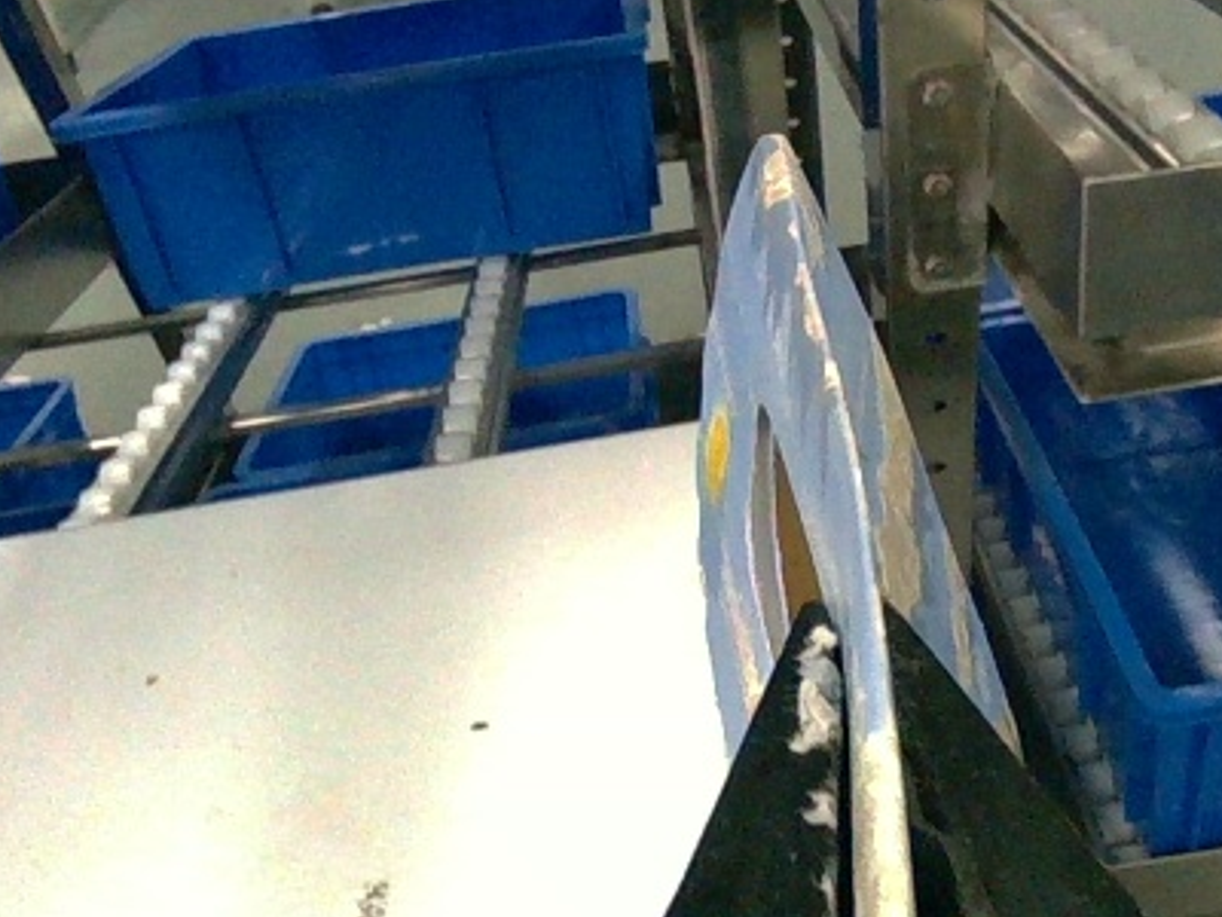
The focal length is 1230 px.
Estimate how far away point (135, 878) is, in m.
0.46
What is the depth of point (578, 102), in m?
1.00
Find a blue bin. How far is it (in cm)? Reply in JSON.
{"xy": [453, 126], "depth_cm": 100.2}
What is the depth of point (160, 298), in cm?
104.2
